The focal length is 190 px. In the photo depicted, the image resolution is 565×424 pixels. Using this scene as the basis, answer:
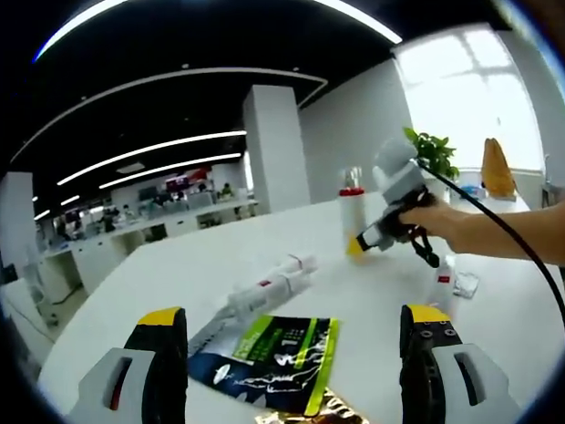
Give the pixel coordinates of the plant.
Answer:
(434, 155)

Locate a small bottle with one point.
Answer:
(441, 281)

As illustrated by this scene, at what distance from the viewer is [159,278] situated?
14.38 inches

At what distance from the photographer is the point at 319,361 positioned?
5.11 inches

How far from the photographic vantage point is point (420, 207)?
7.66 inches

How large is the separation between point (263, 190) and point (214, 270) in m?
2.48

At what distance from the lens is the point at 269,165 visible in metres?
2.73

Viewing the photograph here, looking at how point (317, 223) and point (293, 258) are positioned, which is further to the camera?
point (317, 223)

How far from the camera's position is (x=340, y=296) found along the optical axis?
23.1cm

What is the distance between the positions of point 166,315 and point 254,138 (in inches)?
117.78

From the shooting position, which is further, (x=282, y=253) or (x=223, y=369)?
(x=282, y=253)

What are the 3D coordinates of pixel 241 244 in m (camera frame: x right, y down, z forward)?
(-0.124, 0.097, 0.561)

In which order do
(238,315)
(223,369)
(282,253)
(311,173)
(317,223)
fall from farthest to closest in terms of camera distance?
1. (311,173)
2. (317,223)
3. (282,253)
4. (238,315)
5. (223,369)

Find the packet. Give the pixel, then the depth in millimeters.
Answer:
(276,351), 150 millimeters

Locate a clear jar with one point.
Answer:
(465, 284)

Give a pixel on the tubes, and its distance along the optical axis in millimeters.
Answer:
[261,292], 232 millimeters

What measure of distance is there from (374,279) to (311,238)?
267 millimetres

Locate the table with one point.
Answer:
(170,264)

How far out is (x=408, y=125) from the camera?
6.095ft

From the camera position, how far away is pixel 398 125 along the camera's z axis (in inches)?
78.40

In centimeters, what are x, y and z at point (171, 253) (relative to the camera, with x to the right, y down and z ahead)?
(-37.6, 13.7, 56.5)

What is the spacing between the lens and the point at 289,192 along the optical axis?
112.97 inches

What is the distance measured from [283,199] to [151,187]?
3797 millimetres
